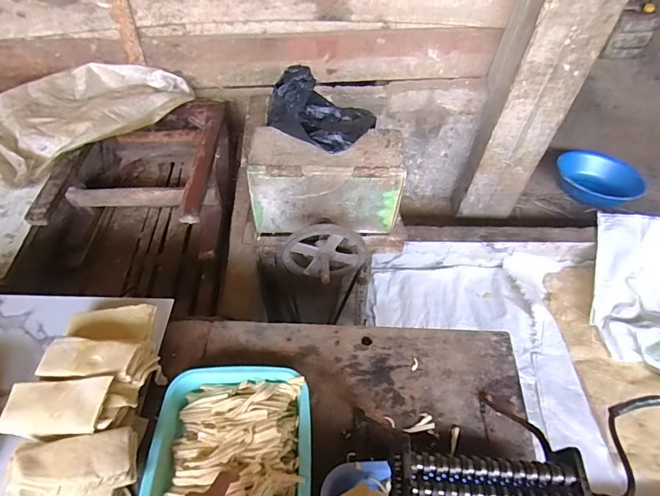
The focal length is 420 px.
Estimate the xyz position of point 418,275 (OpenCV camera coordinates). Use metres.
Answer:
(0.372, 0.117, 1.780)

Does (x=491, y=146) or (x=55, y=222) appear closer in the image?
(x=55, y=222)

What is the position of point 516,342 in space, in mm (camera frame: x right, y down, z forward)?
(719, 365, 1634)

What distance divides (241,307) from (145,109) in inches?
29.28

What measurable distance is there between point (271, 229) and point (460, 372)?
0.587 metres

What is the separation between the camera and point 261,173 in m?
0.928

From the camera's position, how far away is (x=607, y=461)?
1377 millimetres

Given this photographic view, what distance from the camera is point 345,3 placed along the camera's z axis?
4.653 ft

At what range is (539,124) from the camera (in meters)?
1.574

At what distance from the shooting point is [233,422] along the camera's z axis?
0.621m

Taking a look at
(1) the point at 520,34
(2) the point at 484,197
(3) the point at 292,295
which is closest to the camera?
(3) the point at 292,295

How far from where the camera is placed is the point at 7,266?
3.566 feet

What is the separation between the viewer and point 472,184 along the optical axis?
5.985 feet

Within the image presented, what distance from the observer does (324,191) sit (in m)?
0.978

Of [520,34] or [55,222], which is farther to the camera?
[520,34]

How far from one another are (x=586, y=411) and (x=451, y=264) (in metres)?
0.700

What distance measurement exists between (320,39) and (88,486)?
1473mm

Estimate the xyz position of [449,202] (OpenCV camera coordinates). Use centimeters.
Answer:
(59.3, -22.3, 210.1)

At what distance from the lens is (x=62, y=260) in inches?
47.89

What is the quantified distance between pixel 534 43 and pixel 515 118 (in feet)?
0.909

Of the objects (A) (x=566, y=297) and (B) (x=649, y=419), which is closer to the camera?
(B) (x=649, y=419)

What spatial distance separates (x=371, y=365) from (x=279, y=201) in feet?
1.502

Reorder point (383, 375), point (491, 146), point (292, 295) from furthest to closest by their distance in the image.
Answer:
point (491, 146)
point (292, 295)
point (383, 375)
